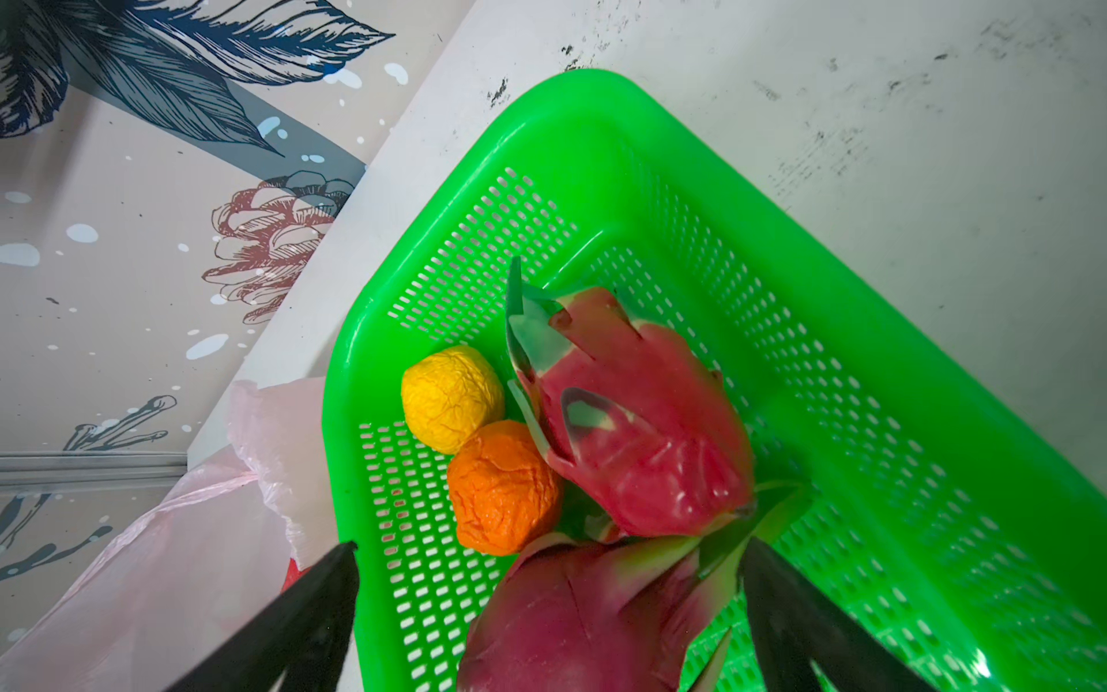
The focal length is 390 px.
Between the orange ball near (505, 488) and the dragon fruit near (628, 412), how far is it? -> About 101 millimeters.
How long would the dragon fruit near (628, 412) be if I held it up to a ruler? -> About 120 millimeters.
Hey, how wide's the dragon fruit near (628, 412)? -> About 79 millimeters.
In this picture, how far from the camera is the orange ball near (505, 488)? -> About 210 millimeters.
